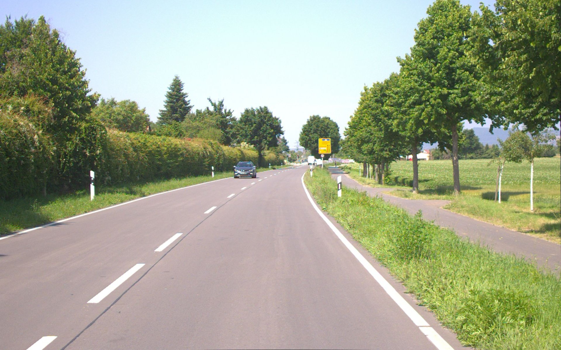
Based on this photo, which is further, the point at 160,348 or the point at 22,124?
the point at 22,124

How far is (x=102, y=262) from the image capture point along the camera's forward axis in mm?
15025

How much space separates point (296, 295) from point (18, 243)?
27.9 feet

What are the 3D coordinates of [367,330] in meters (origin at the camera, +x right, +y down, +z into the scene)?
(0.81, 1.44, 9.16)

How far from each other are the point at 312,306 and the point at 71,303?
2577 millimetres

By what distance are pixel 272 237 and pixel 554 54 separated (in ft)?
28.8

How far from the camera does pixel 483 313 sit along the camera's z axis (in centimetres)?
842

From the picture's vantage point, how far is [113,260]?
49.6 ft

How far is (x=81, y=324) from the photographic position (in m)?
9.39

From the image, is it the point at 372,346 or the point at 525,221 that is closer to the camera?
the point at 372,346

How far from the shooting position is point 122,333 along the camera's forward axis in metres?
8.81

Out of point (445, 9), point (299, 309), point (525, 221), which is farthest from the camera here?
point (445, 9)

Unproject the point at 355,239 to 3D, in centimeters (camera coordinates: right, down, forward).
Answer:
(147, 131, 1930)

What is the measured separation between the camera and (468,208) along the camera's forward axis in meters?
40.9

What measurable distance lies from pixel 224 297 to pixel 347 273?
2907 mm

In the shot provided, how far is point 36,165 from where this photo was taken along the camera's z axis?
1212 inches

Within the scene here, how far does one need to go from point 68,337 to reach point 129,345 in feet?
2.23

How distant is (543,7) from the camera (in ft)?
78.1

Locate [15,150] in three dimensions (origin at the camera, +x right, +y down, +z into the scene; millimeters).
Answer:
(-7367, -570, 28012)

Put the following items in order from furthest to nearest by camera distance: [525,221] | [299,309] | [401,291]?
[525,221], [401,291], [299,309]

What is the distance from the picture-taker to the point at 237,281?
499 inches

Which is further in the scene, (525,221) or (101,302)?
(525,221)

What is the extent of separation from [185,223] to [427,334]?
15.2 metres
